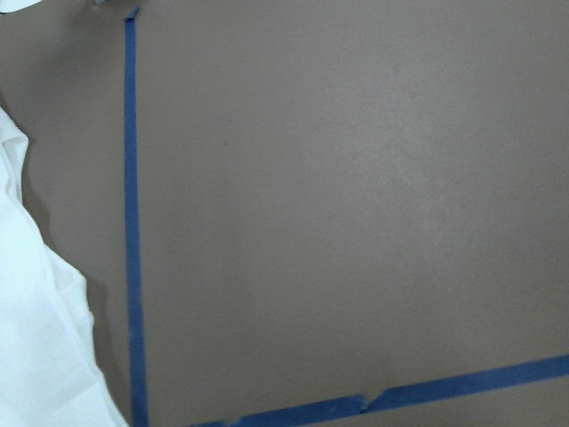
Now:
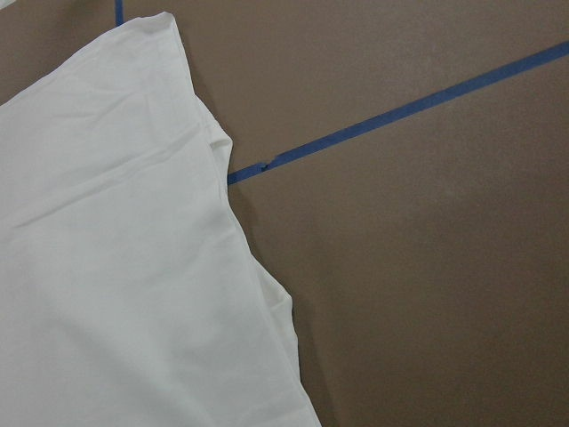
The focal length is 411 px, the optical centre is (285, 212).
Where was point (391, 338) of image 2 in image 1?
out of view
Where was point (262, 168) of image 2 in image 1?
[364, 406]
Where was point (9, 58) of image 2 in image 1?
out of view
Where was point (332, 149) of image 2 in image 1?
[477, 399]
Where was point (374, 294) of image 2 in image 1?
out of view
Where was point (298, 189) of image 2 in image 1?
out of view
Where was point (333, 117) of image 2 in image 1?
[475, 343]
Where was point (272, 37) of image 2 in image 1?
[371, 185]
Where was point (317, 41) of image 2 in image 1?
[440, 209]
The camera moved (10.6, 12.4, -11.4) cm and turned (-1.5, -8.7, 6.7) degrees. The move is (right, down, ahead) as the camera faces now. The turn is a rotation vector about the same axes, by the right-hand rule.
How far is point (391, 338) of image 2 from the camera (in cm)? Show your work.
Same point in image 1: out of view, so can't triangulate
Depth by eye ~ 25.0 cm
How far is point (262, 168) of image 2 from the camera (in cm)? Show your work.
Same point in image 1: (364, 406)
Lens distortion: small
With the camera's turn undone = (364, 406) rotated by (1.5, 8.7, -6.7) degrees = (452, 387)
Shift in y = 387 - 168 = 219 px
Pixels from centre = 387 - 212 = 175 px
Depth = (focal length * move down - pixels from centre * move ahead) / shift = (411 * 12.4 - 175 * (-11.4)) / 219 = (5096.4 - (-1995)) / 219 = 7091.4 / 219 = 32.4 cm
